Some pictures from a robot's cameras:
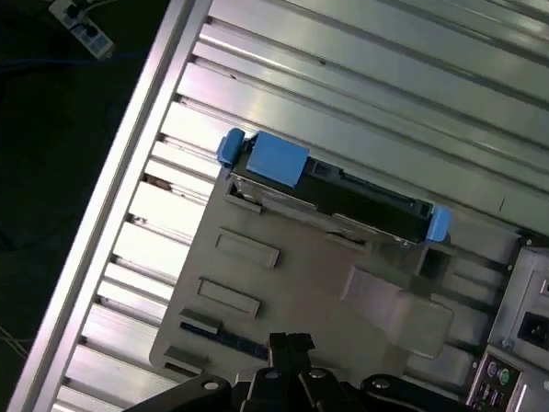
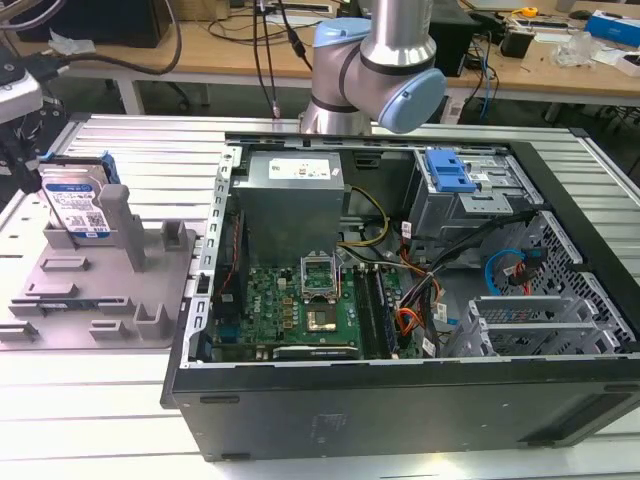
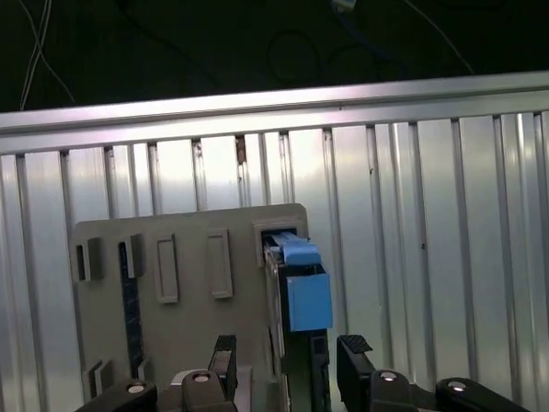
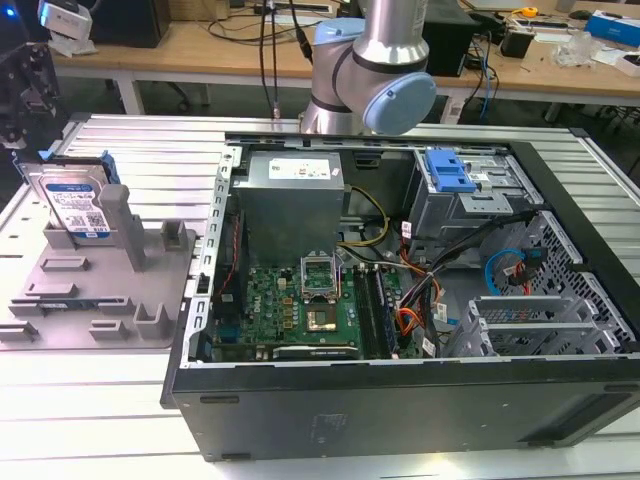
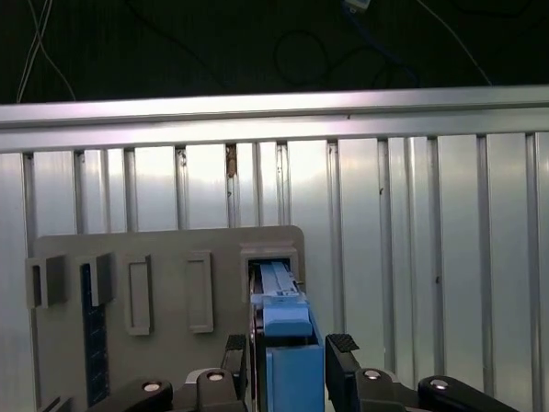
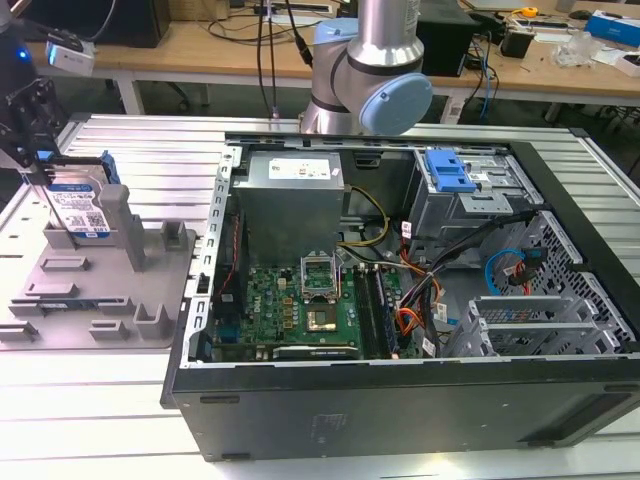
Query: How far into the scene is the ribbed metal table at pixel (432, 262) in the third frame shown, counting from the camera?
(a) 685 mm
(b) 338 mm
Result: (b)
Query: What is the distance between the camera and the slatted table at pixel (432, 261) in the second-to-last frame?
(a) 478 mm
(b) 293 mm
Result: (b)
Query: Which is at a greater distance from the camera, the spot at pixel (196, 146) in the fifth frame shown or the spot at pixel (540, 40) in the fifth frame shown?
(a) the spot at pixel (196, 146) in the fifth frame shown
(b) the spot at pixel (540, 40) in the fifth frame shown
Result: (b)
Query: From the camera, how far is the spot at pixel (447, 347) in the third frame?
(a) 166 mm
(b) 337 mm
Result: (b)
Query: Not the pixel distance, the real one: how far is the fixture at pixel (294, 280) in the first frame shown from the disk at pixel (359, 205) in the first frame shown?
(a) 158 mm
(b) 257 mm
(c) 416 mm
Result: (a)
